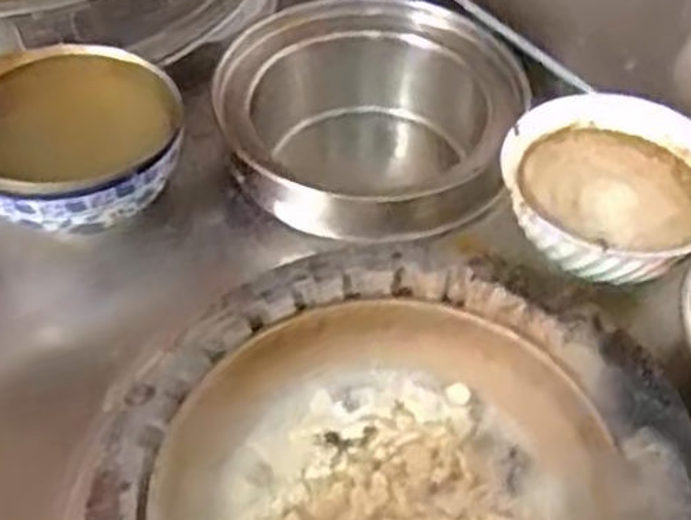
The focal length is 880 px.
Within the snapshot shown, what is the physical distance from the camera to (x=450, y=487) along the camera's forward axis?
0.637 metres

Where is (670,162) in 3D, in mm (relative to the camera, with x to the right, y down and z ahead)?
(297, -89, 795)

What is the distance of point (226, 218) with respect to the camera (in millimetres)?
846

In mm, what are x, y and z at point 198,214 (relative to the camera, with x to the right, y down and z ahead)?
(-140, -43, 850)

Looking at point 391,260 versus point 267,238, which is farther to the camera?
point 267,238

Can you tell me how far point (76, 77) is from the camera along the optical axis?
0.824m

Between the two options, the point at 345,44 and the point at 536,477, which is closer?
the point at 536,477

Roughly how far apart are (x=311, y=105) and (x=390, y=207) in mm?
222

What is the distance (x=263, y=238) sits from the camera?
0.840 meters

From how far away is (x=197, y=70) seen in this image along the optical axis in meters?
0.965

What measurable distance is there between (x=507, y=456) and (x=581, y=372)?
8.5cm

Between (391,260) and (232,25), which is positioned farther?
(232,25)

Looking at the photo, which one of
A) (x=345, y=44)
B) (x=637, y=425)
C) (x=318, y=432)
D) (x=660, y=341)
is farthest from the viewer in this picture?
(x=345, y=44)

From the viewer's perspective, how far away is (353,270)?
0.677 meters

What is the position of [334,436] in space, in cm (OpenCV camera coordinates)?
(-0.8, 13.3, 66.3)

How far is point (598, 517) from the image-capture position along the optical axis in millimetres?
605

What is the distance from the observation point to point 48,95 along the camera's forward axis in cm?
82.4

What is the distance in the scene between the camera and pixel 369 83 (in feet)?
3.115

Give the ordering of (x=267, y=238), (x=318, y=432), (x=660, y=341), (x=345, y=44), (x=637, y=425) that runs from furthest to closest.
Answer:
(x=345, y=44), (x=267, y=238), (x=660, y=341), (x=318, y=432), (x=637, y=425)

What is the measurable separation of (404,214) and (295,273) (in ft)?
0.490

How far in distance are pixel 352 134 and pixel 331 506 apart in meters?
0.481

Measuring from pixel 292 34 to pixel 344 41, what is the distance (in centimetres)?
5.5

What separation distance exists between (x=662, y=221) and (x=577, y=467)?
0.769 feet
